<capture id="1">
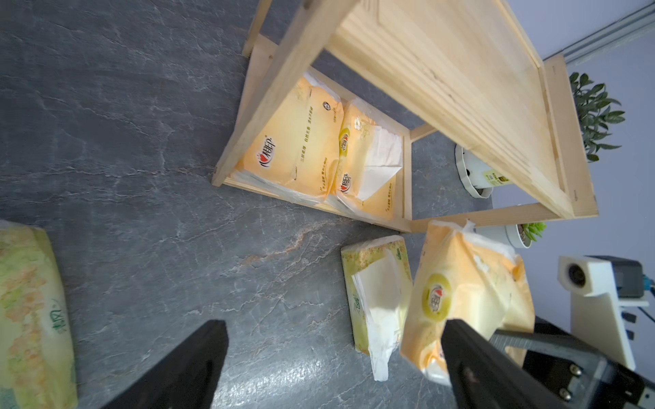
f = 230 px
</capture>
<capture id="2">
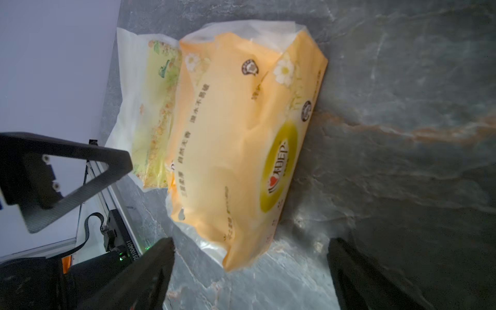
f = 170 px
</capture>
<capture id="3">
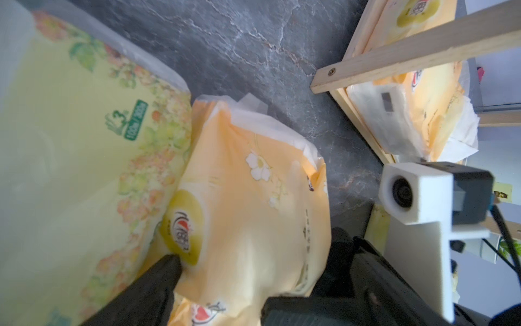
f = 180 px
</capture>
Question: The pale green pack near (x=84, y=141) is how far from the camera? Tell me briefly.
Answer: Estimated at 62 mm.

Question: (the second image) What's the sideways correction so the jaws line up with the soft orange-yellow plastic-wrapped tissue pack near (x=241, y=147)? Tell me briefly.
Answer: 4 mm to the left, more or less.

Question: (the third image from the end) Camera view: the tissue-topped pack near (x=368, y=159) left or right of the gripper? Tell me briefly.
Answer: For the tissue-topped pack near (x=368, y=159), it's right.

